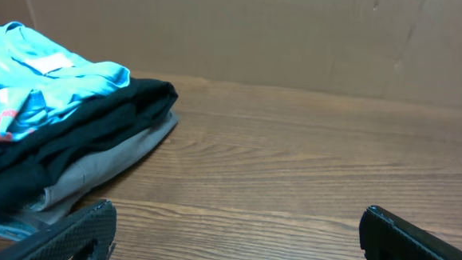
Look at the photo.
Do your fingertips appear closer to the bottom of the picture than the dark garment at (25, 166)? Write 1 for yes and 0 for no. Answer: 1
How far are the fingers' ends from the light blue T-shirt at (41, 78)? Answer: roughly 31.7 cm
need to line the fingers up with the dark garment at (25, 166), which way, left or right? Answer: left
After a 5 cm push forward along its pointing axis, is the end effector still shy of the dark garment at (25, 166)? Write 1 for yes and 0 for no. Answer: 1
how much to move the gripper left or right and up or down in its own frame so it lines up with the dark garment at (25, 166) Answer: left by 17.2 cm, down by 5.0 cm
